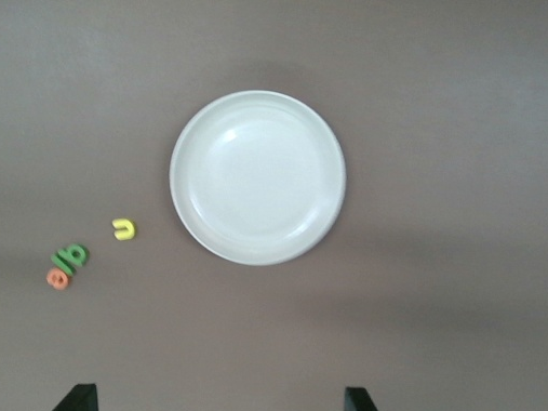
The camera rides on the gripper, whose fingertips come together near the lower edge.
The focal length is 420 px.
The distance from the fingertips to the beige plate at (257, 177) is 36.2 cm.
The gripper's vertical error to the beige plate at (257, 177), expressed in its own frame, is 9.9 cm up.
